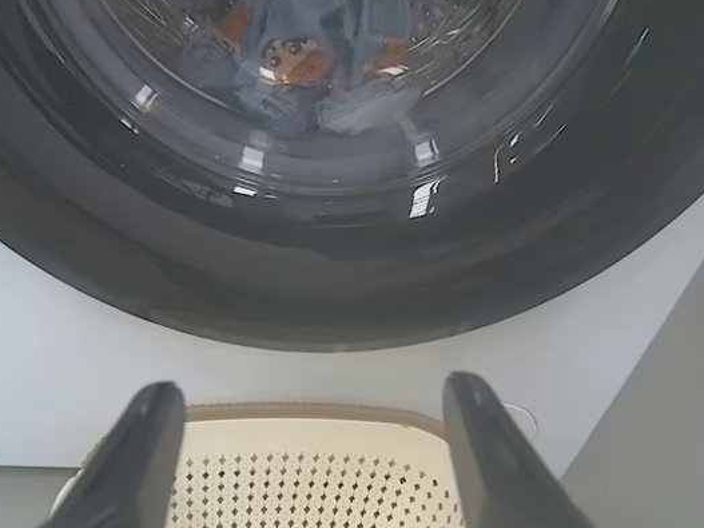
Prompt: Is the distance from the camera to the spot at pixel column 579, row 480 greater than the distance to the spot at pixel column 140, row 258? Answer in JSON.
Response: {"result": true}

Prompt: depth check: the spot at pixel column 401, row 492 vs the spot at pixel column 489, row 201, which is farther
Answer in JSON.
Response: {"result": "spot at pixel column 401, row 492"}

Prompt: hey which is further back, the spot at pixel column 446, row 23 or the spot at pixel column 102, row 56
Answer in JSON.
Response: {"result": "spot at pixel column 446, row 23"}

